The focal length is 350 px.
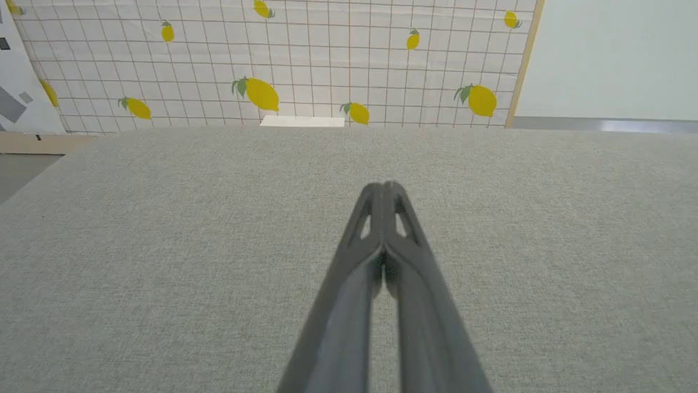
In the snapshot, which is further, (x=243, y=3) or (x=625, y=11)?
(x=625, y=11)

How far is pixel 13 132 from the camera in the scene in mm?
1033

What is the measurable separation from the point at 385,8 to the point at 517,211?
0.668m

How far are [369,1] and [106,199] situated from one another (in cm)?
68.8

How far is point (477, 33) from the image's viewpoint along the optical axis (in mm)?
800

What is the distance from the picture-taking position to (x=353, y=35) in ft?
2.678

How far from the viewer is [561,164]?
35.3cm

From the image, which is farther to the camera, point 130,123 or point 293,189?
point 130,123

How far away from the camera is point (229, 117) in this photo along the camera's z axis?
3.154 feet

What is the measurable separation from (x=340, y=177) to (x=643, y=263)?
0.832ft

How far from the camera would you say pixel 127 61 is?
88.0 cm

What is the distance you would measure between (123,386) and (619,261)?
327 mm

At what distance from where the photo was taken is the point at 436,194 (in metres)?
0.309

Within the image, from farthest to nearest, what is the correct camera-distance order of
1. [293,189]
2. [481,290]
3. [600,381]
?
[293,189] → [481,290] → [600,381]

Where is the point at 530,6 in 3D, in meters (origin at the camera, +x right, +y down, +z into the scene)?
(0.431, -0.450, 0.758)

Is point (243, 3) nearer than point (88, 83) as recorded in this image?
Yes

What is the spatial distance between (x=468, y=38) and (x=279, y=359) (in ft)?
2.760

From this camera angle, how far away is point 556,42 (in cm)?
95.5

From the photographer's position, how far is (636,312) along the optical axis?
8.39 inches

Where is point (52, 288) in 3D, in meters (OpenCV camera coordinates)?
(-0.203, 0.063, 0.248)

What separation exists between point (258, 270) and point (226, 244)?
39 mm

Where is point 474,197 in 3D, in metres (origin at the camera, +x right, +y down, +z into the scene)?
(0.112, 0.001, 0.304)

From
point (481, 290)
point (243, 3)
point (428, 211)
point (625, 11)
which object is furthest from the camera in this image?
point (625, 11)
